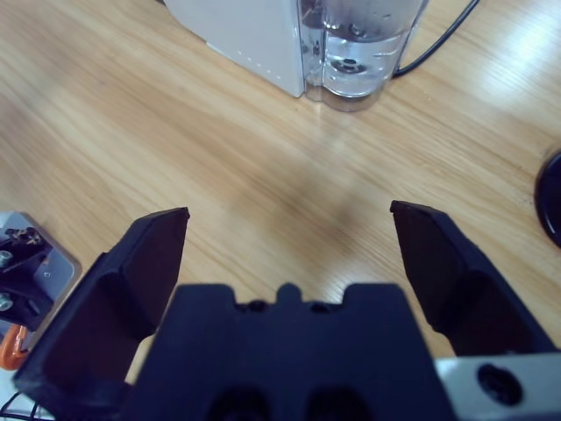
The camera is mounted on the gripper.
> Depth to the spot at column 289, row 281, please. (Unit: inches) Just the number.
9.5
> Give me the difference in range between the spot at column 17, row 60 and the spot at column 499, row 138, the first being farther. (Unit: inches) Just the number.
3.0
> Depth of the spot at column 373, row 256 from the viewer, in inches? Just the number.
9.3
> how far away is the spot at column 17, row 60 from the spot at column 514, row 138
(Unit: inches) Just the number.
22.9
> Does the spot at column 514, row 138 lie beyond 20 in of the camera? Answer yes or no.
no
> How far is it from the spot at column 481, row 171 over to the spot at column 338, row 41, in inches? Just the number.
6.8
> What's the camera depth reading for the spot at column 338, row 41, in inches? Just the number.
7.0
